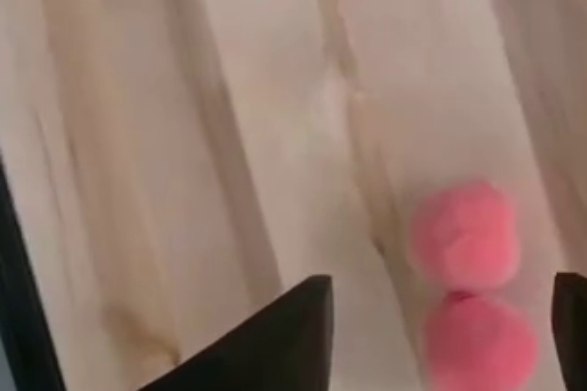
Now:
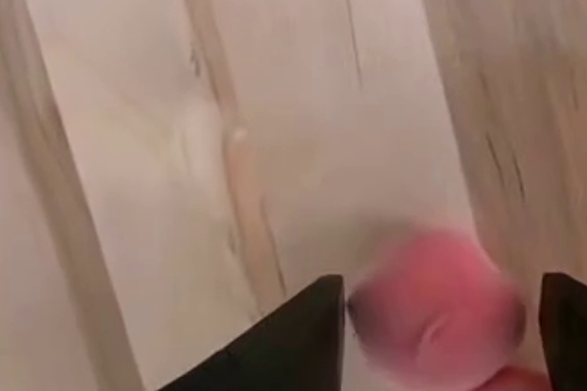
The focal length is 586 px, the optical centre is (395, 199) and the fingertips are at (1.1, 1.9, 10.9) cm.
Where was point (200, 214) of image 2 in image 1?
[330, 159]
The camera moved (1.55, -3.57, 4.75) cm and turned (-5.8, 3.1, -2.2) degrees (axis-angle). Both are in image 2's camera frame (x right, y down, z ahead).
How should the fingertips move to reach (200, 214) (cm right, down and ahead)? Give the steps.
Match in image 1: (330, 159)
Lens distortion: small
Corrected for the turn = (330, 159) rotated by (5.8, -3.1, 2.2) degrees = (299, 95)
Shift in y = 95 − 214 = -119 px
Pixels from centre = 95 − 199 = -104 px
Depth = (focal length × move down − pixels from centre × move ahead) / shift = (586 × (-3.57) − (-104) × 4.75) / (-119) = (-2092.02 − (-494)) / (-119) = -1598.02 / (-119) = 13.4 cm
Right of the camera = (x − centre x) × depth / focal length = (200 − 395) × 13.4 / 586 = -4.5 cm
Down from the camera = (y − centre y) × depth / focal length = (214 − 199) × 13.4 / 586 = 0.3 cm
Offset = (right, down, depth) − fingertips = (-4.5, 0.3, 13.4) − (1.1, 1.9, 10.9) = (-5.6, -1.6, 2.5) cm
Between the fingers? no
